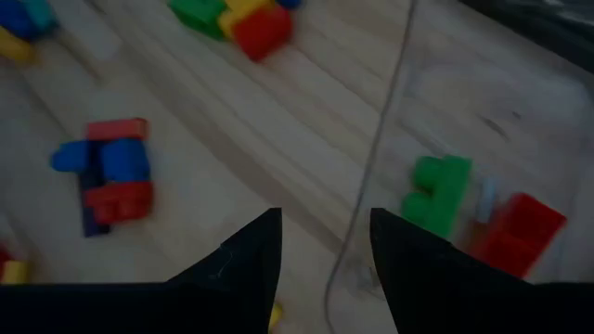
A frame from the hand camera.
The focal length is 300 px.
The segment joining the surface at (147, 141) and the surface at (242, 175) has a length of 13.1cm.
Measured point to point, the surface at (150, 216) and the surface at (510, 215) are 34.2cm apart.
Relative to the camera, the surface at (510, 215) sits at a depth of 21.8cm.
Measured from the camera, the surface at (184, 221) is 32.5cm away.
The surface at (150, 216) is at a depth of 33.6cm.
The distance separating the surface at (437, 69) and the surface at (184, 221) is roughly 30.0cm.
In camera coordinates, the surface at (437, 69) has a depth of 28.7cm.
